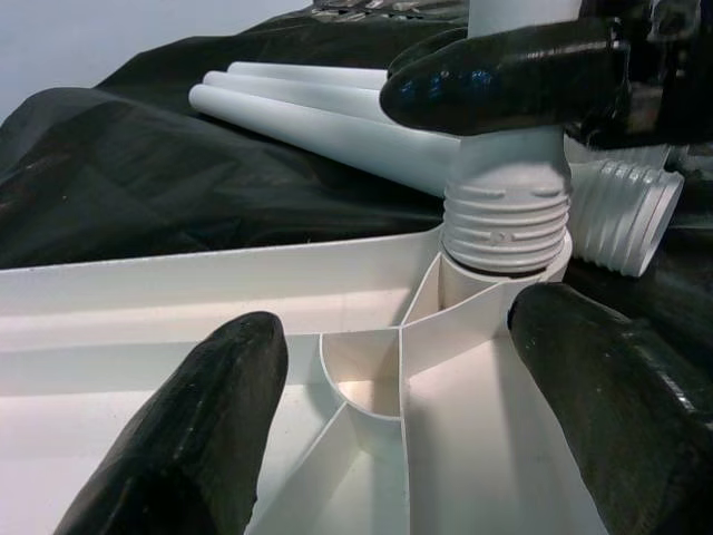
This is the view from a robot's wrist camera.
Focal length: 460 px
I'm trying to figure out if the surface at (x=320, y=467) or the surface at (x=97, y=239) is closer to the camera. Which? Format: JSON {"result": "surface at (x=320, y=467)"}
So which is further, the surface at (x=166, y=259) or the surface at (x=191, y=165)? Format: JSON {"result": "surface at (x=191, y=165)"}
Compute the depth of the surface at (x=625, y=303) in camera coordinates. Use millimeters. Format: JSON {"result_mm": 188}
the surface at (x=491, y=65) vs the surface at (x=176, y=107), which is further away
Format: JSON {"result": "surface at (x=176, y=107)"}
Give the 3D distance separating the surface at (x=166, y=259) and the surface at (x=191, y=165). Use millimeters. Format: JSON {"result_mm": 123}
